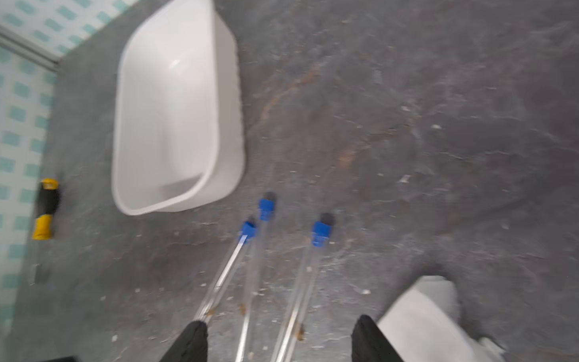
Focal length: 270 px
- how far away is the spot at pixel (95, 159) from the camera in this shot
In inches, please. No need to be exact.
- 18 in
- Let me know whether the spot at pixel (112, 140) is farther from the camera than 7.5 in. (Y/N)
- Y
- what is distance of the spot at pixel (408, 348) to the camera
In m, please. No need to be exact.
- 0.19 m
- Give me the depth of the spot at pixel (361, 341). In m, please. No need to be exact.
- 0.09 m
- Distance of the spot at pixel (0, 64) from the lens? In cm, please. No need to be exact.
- 60 cm
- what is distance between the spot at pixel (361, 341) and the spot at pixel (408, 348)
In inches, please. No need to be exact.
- 6 in
